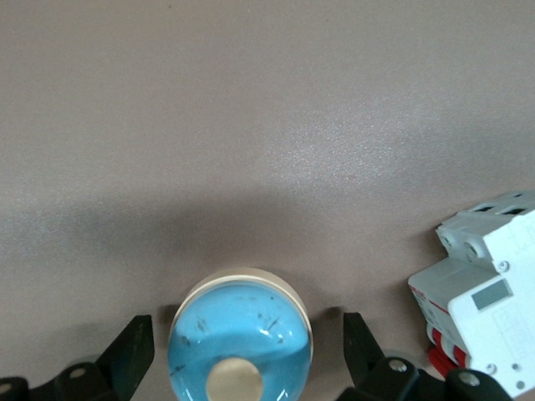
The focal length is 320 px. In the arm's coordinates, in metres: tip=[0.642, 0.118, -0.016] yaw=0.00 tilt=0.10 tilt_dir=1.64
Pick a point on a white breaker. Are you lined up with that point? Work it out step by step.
White breaker: pixel (474, 296)
Where the gripper would land: (248, 319)
Error right in the image ≈ 0.086 m
Error up in the image ≈ 0.025 m
Image right, in the arm's axes = (cos(yaw), sin(yaw)) = (cos(0.00), sin(0.00)) = (1.000, 0.000)
Image up, in the arm's axes = (-sin(yaw), cos(yaw)) = (0.000, 1.000)
Move = error right · image right + error up · image up = 0.086 · (1.000, 0.000) + 0.025 · (0.000, 1.000) = (0.086, 0.025) m
New position = tip + move = (0.642, 0.118) + (0.086, 0.025) = (0.728, 0.143) m
Distance to move = √(0.086² + 0.025²) = 0.090 m
Lined up (within 0.02 m)? 0.090 ≥ 0.02, so no
